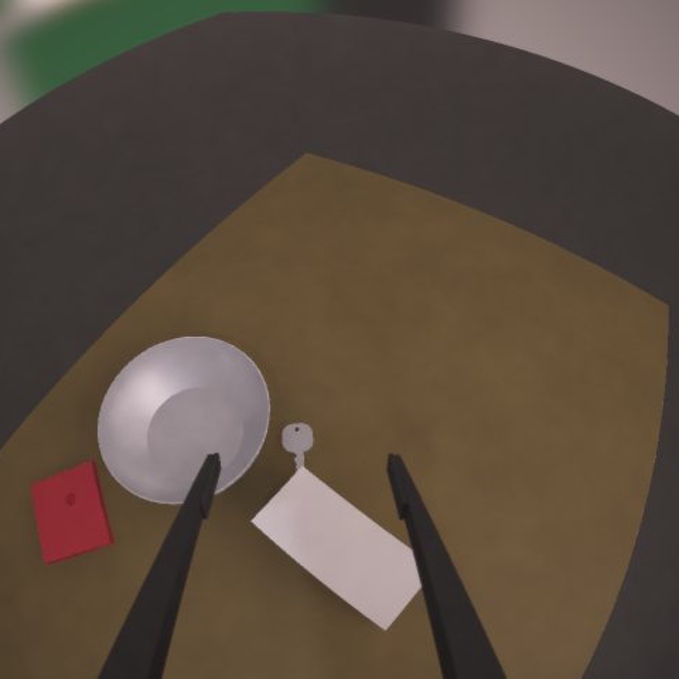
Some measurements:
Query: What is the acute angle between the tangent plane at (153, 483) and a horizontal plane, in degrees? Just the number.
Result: 49
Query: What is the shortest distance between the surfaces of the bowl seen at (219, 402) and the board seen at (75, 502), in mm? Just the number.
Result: 43
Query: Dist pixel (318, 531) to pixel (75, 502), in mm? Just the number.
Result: 226
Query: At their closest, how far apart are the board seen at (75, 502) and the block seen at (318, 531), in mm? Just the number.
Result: 133
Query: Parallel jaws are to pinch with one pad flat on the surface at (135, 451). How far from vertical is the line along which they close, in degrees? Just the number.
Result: 47
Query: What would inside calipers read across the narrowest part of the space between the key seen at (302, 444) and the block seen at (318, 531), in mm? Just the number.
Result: 4
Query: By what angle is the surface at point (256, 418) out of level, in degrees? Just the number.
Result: 51
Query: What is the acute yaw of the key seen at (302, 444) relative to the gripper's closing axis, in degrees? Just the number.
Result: 86
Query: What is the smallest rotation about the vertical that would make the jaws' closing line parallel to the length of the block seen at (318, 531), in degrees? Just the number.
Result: 41
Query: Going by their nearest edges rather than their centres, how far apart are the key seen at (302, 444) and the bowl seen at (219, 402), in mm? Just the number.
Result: 25
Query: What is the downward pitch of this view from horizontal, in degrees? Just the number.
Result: 56
